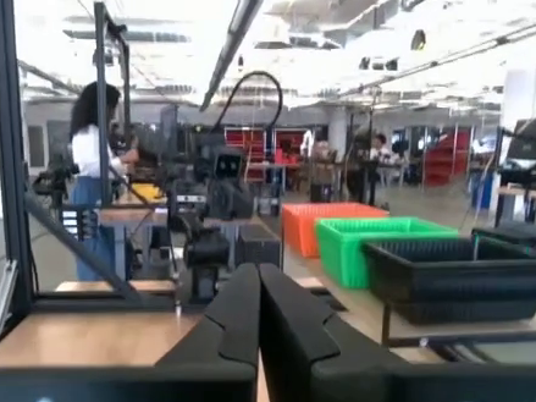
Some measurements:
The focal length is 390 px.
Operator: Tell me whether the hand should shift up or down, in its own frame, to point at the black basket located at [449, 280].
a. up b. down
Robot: b
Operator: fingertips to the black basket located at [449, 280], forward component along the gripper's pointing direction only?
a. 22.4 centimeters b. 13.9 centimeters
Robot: a
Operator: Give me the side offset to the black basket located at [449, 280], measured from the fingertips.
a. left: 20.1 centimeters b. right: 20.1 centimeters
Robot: b
